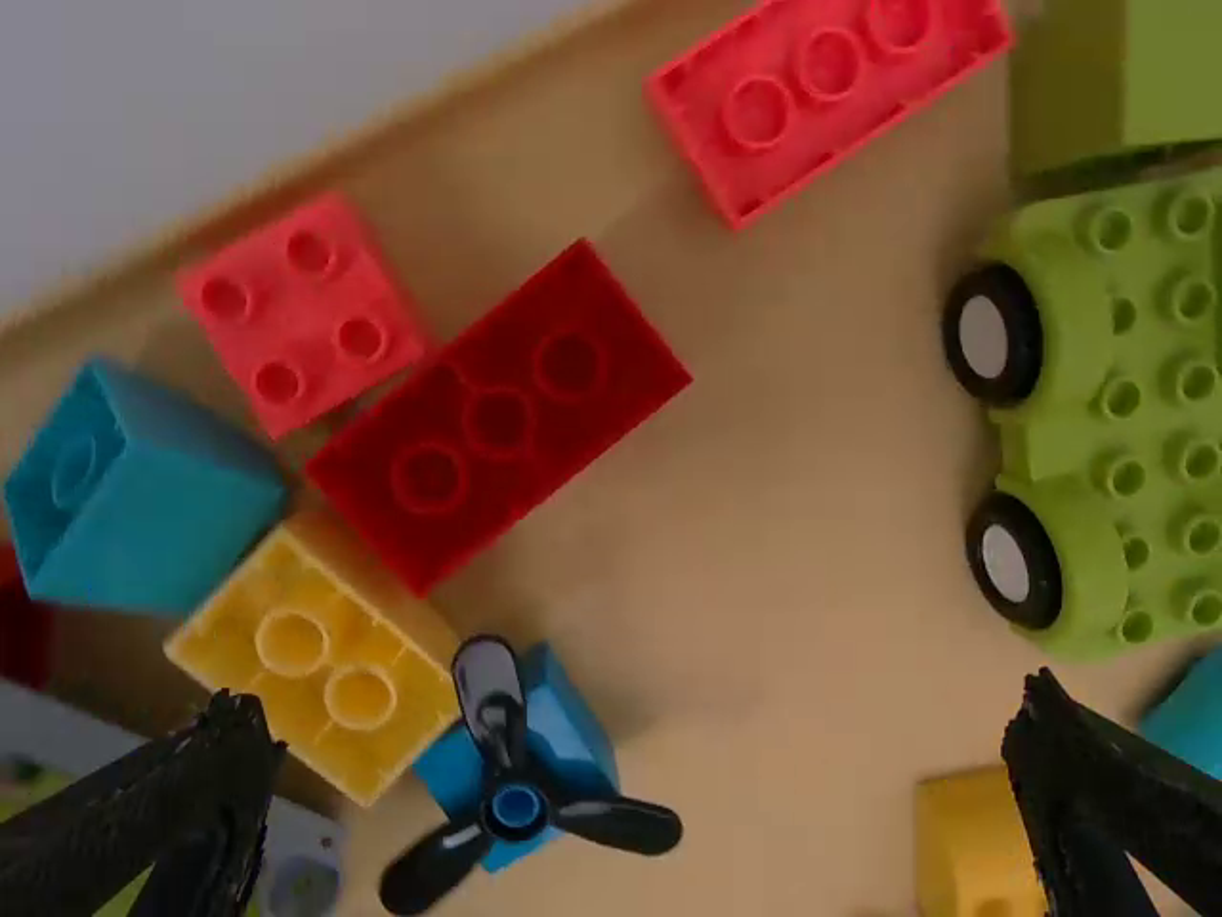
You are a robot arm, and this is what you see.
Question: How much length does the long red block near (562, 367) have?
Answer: 2.6 inches

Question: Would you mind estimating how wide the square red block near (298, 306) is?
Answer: 1.3 inches

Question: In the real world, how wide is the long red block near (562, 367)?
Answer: 1.3 inches

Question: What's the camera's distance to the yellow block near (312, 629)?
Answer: 5.7 inches

